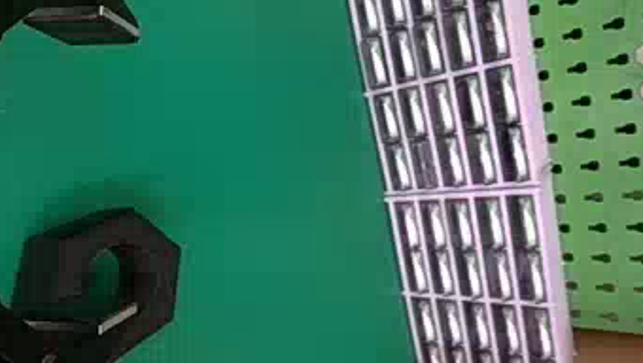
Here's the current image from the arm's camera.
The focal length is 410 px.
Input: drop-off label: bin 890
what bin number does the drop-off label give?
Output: the label says bin 890.
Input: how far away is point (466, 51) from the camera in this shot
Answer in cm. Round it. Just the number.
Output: 53
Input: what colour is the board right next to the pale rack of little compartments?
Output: light green
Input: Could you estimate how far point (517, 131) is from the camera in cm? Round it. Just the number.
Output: 52
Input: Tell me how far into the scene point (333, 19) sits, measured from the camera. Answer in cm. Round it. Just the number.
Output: 58
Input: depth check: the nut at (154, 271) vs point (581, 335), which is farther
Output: point (581, 335)
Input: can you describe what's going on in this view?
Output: a dark, chunky hexagonal piece with a hole in it sits at the lower left over a plain green surface, with another dark piece at the top left. to the right there's a pale rack split into rows of small shiny compartments, and past that a light green board full of dark holes.
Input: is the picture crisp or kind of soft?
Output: kind of soft and blurry
